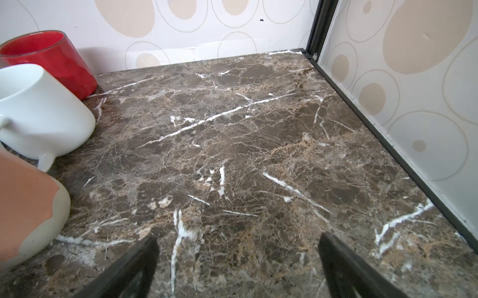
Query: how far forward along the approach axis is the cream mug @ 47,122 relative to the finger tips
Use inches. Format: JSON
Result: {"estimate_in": 5}
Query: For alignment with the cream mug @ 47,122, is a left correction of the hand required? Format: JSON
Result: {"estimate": true}
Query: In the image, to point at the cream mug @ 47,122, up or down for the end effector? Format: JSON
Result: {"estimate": "up"}
